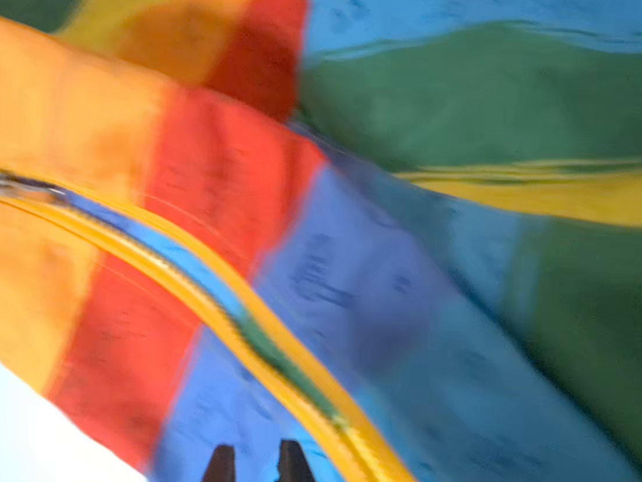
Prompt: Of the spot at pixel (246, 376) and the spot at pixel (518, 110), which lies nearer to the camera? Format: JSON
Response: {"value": "spot at pixel (246, 376)"}

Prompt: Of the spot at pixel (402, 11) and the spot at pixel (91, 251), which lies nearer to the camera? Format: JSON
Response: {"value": "spot at pixel (91, 251)"}

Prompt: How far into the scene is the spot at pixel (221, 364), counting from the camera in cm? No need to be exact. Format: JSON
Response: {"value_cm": 15}

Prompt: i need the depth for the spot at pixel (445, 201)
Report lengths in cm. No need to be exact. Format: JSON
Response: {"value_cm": 16}

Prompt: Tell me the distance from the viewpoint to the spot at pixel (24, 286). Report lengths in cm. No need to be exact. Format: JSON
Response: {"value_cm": 14}

